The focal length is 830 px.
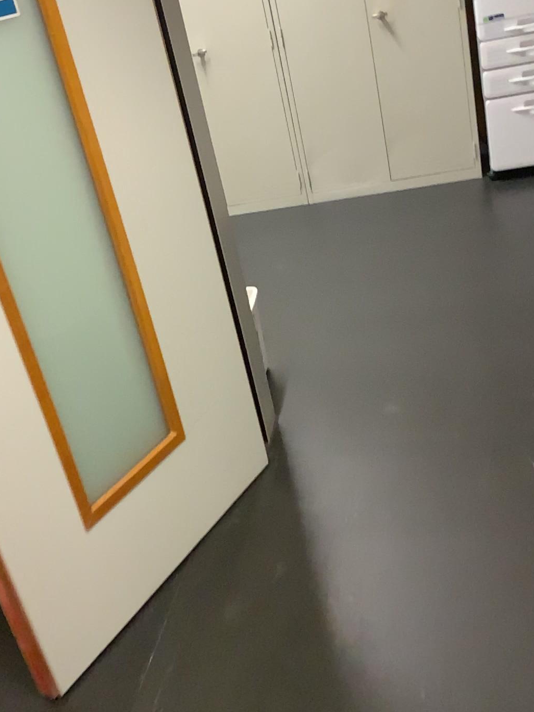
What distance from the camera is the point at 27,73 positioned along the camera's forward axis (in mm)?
1683

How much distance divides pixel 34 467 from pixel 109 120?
784mm

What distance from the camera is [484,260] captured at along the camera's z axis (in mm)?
3568

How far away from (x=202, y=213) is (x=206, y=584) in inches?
37.7

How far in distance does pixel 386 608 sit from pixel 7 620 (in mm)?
832

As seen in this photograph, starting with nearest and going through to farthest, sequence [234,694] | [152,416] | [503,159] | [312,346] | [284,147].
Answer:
[234,694], [152,416], [312,346], [503,159], [284,147]

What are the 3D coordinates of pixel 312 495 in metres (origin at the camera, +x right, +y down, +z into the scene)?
(0.13, 0.39, 2.35)

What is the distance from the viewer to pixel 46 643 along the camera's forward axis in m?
1.85

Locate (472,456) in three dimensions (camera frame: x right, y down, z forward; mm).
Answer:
(578, 281, 2351)

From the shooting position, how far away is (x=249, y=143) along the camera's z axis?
15.6 ft

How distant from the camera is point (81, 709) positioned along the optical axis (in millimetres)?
1857

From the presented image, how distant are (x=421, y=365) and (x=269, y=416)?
0.56 metres

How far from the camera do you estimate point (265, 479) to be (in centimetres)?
246

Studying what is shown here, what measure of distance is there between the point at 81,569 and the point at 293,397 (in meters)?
1.13

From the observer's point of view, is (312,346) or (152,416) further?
(312,346)

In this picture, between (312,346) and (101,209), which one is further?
(312,346)

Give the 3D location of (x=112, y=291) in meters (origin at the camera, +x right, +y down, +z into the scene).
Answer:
(-0.36, -0.15, 1.95)

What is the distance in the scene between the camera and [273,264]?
13.3 ft

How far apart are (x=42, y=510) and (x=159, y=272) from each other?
0.63 metres

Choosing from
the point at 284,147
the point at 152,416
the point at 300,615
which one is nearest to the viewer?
the point at 300,615

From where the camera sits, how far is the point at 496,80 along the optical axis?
4256mm

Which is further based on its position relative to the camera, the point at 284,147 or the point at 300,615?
the point at 284,147

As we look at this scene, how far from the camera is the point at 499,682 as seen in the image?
1.67m
